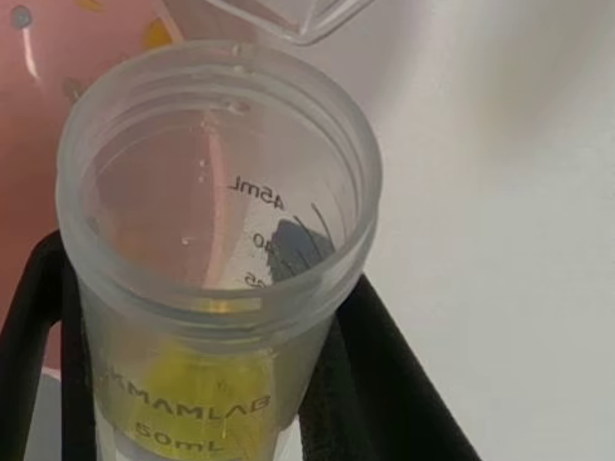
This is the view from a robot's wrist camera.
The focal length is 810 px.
Of the spot at pixel (186,324) and the spot at pixel (81,9), nearest the camera position is the spot at pixel (186,324).
The camera is separated from the spot at pixel (467,65) by 0.224 metres.
The image puts the spot at pixel (448,4) at a depth of 0.218 metres.
As the crow flies, the spot at pixel (476,69) to the spot at pixel (443,391) is 0.109 metres.
The camera is separated from the spot at pixel (443,391) by 0.279 metres.
The distance between the lens and the spot at pixel (476,69) is 0.224 metres.
